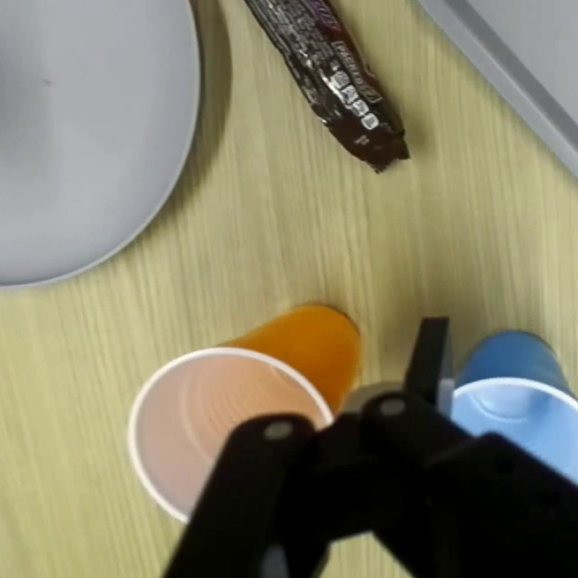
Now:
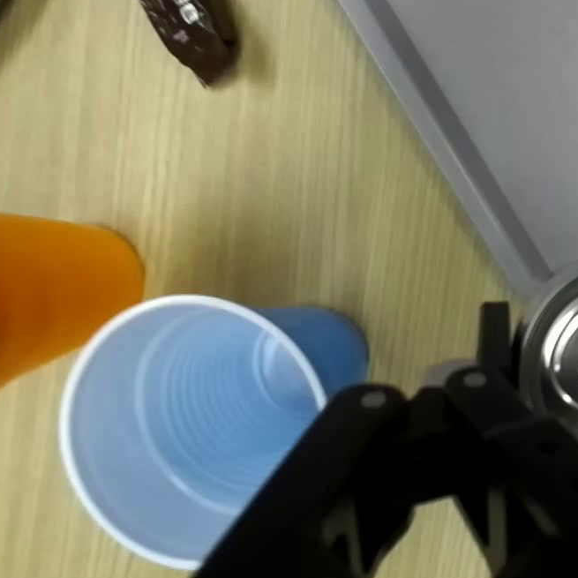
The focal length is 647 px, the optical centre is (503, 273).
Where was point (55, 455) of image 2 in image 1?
hidden
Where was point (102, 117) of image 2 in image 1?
[296, 214]
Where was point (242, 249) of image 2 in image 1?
[436, 297]
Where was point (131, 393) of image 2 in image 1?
hidden
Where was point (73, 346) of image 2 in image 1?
hidden
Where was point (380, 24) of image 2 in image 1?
[522, 88]
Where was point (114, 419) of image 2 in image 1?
hidden
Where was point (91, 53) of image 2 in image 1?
[272, 162]
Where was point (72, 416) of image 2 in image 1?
hidden
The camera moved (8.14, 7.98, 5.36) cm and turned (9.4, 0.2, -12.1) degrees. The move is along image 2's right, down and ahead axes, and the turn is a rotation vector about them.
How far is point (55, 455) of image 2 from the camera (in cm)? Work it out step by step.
Match in image 1: hidden, so can't triangulate
Depth by eye ≈ 33.0 cm
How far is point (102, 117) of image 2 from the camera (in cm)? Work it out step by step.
Match in image 1: (296, 214)
Lens distortion: small
Without the rotation = (296, 214) rotated by (-9.4, -0.2, 12.1) degrees = (301, 277)
Shift in x = 301 - 102 = 199 px
Pixels from centre = 301 - 503 = -202 px
Depth = (focal length · move right - pixels from centre · move ahead) / shift = (647 · 8.14 - (-202) · 5.36) / 199 = (5266.58 - (-1082.72)) / 199 = 6349.3 / 199 = 31.9 cm
